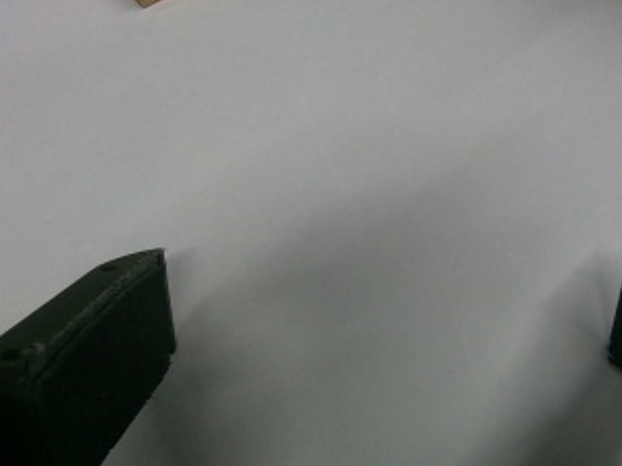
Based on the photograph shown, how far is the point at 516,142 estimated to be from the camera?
0.123 m

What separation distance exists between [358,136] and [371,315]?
0.169 ft

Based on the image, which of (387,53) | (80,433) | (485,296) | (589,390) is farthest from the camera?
(387,53)

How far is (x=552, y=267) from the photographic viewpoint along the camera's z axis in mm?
108

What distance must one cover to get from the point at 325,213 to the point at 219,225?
2.8cm

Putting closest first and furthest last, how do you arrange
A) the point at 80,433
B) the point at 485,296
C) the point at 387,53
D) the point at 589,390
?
the point at 80,433 < the point at 589,390 < the point at 485,296 < the point at 387,53

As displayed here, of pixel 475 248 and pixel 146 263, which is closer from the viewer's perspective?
pixel 146 263

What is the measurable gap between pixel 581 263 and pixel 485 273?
24 millimetres

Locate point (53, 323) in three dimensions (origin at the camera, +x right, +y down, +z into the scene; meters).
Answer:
(-0.035, 0.012, 0.065)

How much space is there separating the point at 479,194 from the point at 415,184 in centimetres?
1.7

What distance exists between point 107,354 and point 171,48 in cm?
10.8

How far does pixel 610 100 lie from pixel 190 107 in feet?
0.410

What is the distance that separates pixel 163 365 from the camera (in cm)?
8.7

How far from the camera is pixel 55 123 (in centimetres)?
13.7

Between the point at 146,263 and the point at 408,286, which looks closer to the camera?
the point at 146,263

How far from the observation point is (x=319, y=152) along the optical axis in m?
0.126

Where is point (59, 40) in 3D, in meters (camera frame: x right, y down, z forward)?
(-0.080, -0.062, 0.152)

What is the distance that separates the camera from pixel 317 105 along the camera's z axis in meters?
0.133

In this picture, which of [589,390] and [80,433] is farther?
[589,390]

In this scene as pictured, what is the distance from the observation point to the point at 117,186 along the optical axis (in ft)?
0.415

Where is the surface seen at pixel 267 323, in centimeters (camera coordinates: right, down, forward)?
(-1.0, 2.1, 10.8)

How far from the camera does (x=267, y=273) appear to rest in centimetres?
11.3

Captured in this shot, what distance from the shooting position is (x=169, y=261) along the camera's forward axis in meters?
0.116
